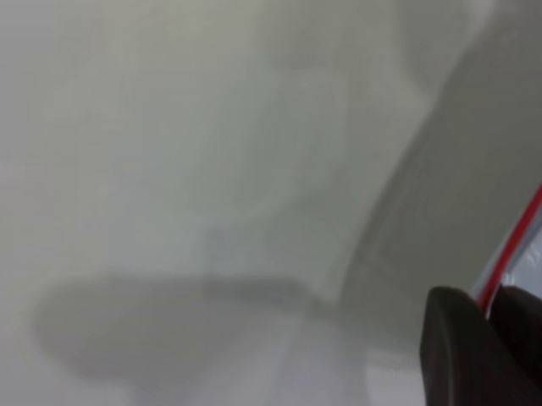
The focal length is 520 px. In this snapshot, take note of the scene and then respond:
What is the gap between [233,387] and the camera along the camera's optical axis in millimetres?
179

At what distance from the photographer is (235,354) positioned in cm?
18.4

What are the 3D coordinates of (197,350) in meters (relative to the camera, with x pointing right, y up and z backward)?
(-0.028, -0.050, -0.182)

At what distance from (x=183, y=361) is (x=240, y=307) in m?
0.026

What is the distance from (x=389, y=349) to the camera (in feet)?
0.637

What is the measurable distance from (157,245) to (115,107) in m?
0.051

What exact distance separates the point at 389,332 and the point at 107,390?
0.101m

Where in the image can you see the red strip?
(517,245)

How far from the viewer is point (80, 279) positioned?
17.8 centimetres

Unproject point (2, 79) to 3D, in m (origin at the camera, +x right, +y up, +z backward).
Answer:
(-0.093, 0.044, -0.178)

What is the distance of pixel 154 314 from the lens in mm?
177

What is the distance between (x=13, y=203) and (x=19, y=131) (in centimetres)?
2.5

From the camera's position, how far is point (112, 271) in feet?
0.575

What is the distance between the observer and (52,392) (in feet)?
0.556

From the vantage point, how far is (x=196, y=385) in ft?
0.581
